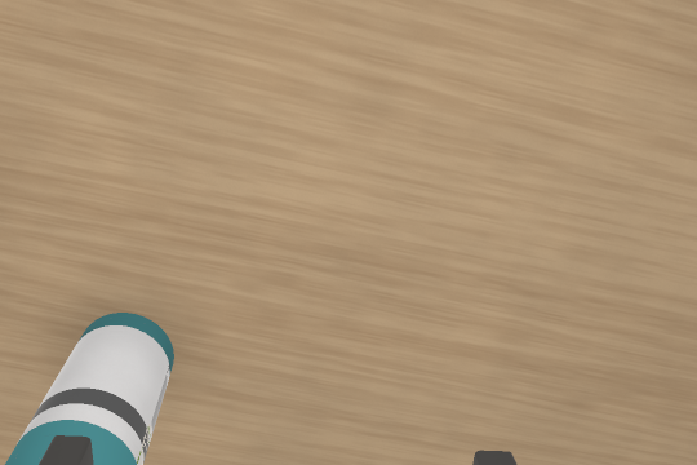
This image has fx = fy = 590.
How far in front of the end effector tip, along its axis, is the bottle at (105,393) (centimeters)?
About 12.1 cm
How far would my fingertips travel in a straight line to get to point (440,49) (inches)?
About 9.0 in
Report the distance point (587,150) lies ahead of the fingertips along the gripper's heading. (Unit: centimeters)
About 20.1 cm
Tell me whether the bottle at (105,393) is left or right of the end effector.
Left
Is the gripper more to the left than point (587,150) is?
Yes
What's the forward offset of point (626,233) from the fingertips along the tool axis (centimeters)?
About 20.2 cm
